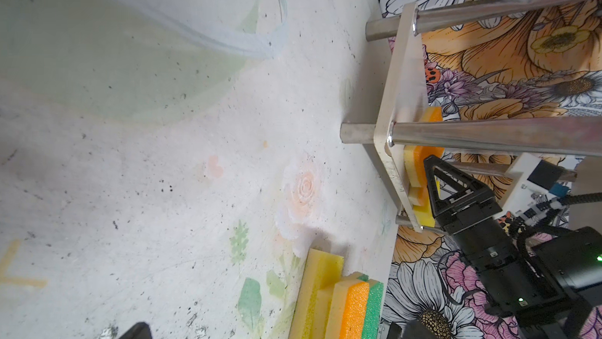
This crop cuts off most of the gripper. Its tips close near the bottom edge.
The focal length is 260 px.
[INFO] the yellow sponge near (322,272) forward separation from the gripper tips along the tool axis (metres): 0.170
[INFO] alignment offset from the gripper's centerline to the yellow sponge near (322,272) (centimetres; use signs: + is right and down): (5.0, 12.8)
